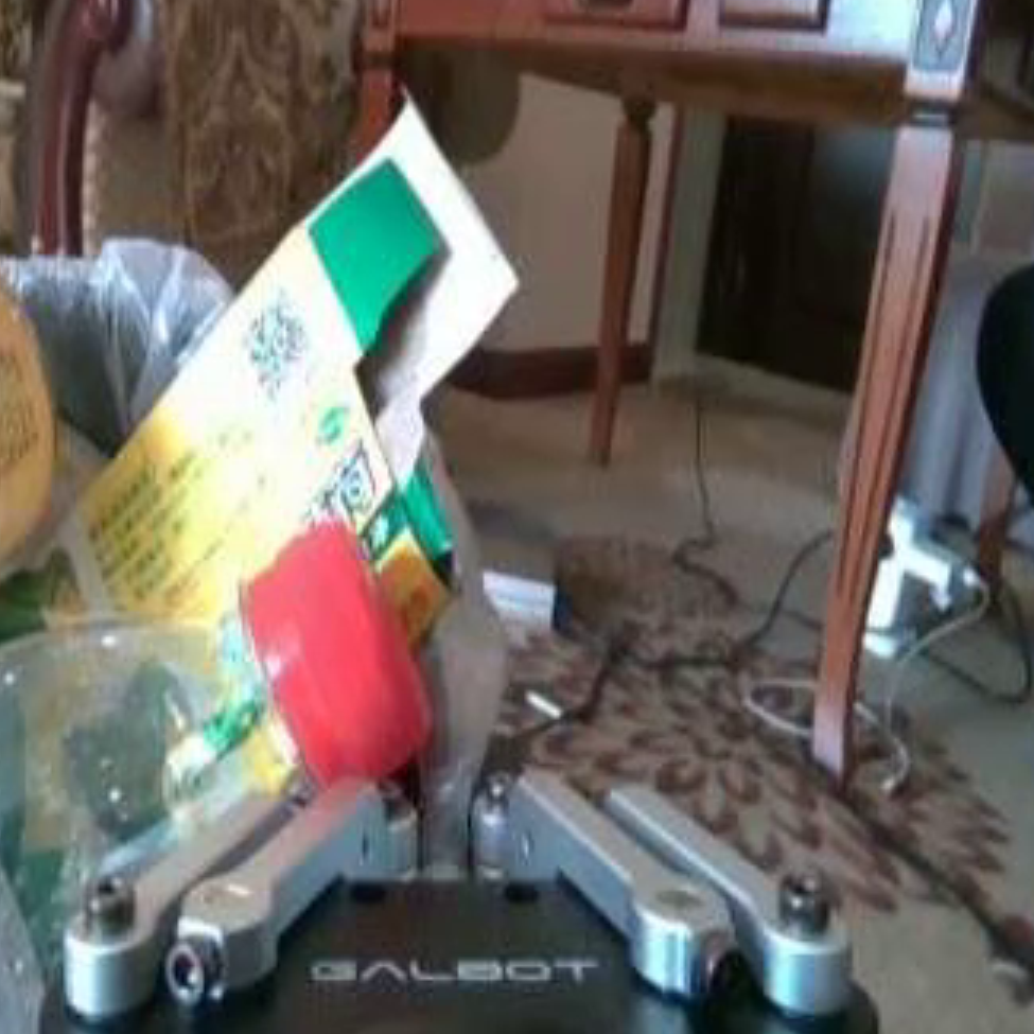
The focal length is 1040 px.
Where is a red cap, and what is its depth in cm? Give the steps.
Location: (326, 663)
Edge pixels: (267, 692), (405, 628)
Apparent size = √((405 - 267)² + (692 - 628)²) = 152 px
Physical size ≈ 2.3 cm
Distance = focal length · physical size / apparent size = 1040 · 2.3 / 152 = 15.7 cm
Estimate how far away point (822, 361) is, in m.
3.80
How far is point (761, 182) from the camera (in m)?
3.93
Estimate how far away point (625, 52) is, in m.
1.37
